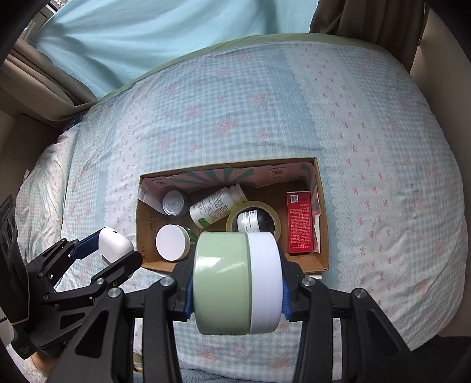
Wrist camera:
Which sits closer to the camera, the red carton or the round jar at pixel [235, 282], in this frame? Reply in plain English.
The round jar.
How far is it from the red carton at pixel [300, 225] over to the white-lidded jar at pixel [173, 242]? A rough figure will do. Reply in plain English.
Roughly 226 mm.
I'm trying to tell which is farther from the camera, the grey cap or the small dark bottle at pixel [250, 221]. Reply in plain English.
The grey cap is the more distant one.
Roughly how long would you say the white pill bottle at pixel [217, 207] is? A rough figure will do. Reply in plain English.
I'd guess 105 mm.
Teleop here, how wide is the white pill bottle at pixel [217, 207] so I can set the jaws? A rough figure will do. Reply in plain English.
Something like 48 mm.
